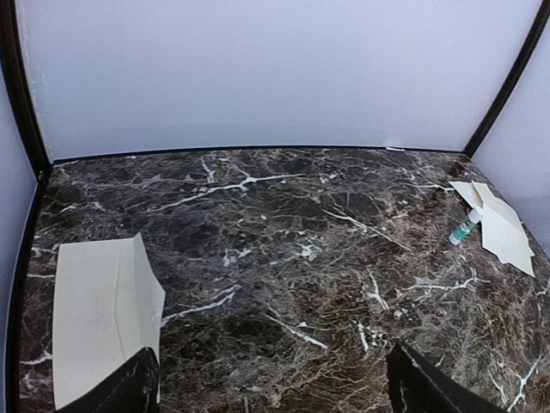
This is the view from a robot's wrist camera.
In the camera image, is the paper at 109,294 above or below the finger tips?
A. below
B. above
B
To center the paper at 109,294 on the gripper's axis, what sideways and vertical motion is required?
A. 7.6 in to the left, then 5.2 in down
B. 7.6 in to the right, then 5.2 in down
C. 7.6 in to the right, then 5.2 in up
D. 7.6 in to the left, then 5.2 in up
A
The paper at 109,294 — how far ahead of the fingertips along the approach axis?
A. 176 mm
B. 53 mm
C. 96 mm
A
